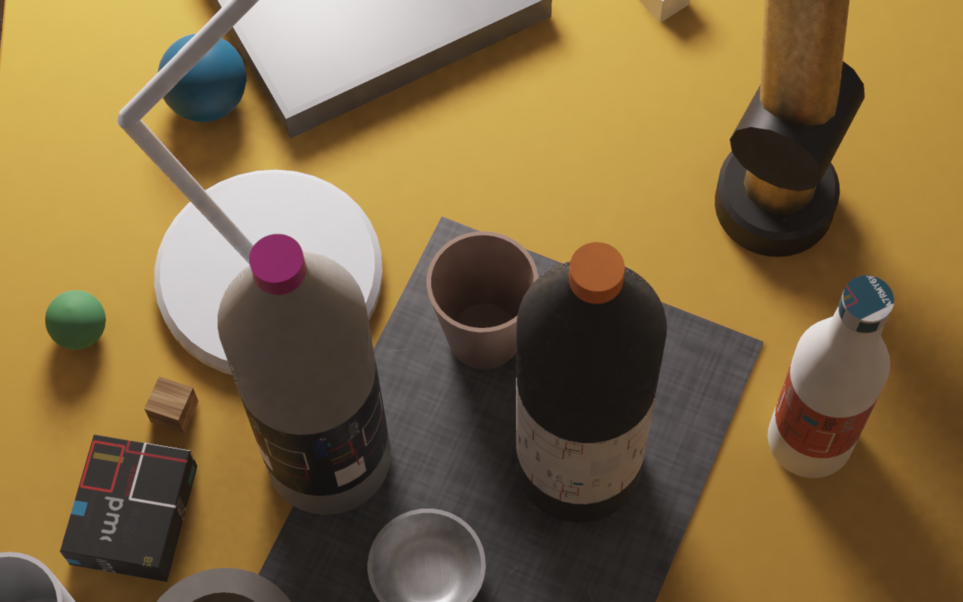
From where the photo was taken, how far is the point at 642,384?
3.470 feet

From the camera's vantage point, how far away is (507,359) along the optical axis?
1.299 metres

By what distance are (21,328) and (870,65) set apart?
674 mm

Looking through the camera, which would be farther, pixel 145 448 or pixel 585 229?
pixel 585 229

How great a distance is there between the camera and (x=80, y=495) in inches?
48.68

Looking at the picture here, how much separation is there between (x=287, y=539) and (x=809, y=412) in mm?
366

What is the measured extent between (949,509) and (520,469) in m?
0.298

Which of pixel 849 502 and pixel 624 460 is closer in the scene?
pixel 624 460

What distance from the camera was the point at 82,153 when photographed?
1387 millimetres

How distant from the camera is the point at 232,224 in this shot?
1233 millimetres

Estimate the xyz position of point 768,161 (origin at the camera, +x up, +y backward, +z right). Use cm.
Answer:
(9.5, -123.6, 19.5)

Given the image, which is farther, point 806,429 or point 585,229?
point 585,229

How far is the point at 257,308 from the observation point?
102.1cm

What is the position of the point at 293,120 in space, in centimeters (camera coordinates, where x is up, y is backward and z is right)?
(13.6, -137.0, -14.2)

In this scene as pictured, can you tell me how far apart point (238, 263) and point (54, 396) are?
0.162 meters

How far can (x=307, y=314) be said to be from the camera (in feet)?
3.356

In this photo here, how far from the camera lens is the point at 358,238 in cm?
133.2
